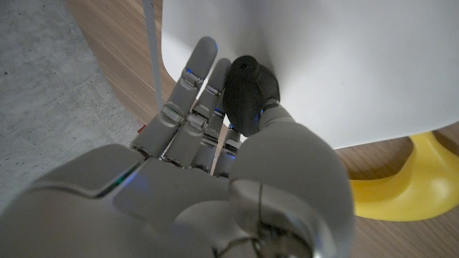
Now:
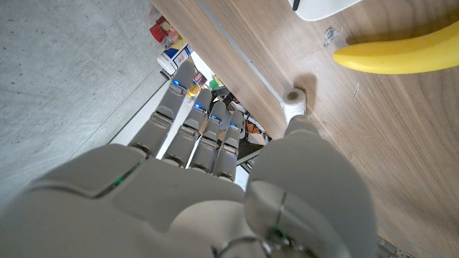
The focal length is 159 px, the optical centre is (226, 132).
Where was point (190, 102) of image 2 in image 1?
hidden
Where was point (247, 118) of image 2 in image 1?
hidden
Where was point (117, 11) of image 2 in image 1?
[106, 126]
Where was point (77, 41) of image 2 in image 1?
[60, 159]
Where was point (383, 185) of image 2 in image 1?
out of view
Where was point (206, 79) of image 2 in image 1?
hidden
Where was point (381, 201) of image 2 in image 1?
out of view
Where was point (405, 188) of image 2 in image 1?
out of view
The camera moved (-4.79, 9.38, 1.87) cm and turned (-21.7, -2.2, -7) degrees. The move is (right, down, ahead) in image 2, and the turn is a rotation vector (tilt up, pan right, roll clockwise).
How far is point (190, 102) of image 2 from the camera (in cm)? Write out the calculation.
In image 1: hidden, so can't triangulate
Depth by eye ≈ 227.7 cm
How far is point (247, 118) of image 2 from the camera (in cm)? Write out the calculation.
In image 1: hidden, so can't triangulate
Depth by eye ≈ 94.1 cm
